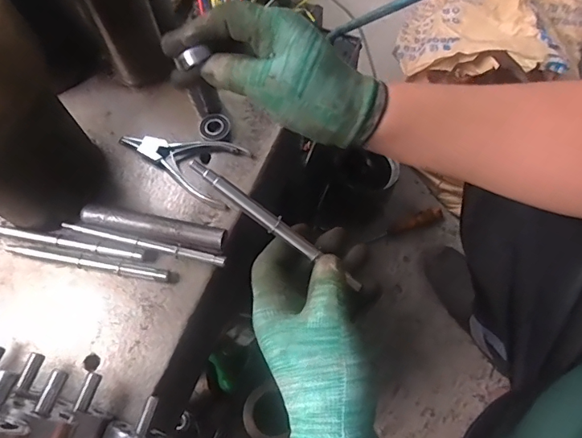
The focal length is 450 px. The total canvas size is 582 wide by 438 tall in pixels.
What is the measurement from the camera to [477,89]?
0.353 meters

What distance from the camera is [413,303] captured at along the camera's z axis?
84.9cm

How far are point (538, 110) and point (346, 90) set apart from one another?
0.478 feet

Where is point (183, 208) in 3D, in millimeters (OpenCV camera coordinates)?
(-109, -10, 456)

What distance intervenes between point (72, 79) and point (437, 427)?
76.1cm

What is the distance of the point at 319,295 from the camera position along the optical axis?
316 mm

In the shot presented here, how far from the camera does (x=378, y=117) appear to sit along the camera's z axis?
0.339 metres

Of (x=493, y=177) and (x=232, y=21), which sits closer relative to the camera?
(x=232, y=21)

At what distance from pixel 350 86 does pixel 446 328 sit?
0.637 meters

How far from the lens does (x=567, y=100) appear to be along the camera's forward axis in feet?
1.089

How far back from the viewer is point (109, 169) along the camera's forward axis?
475 mm

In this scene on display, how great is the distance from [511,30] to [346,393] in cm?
82.8

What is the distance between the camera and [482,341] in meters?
0.758

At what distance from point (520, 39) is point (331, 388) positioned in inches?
30.10

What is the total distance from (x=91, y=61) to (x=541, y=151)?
485 millimetres

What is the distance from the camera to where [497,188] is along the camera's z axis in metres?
0.377

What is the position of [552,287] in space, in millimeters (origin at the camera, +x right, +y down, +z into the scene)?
(242, 64, 417)

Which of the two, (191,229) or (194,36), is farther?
(191,229)

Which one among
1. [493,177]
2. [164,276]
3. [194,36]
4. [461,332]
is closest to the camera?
[194,36]

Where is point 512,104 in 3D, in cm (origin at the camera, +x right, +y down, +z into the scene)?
(16.8, -8.7, 34.2)

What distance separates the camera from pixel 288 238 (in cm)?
34.9

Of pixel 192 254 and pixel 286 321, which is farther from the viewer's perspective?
pixel 192 254

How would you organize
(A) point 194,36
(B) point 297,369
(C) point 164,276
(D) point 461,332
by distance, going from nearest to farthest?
1. (B) point 297,369
2. (A) point 194,36
3. (C) point 164,276
4. (D) point 461,332
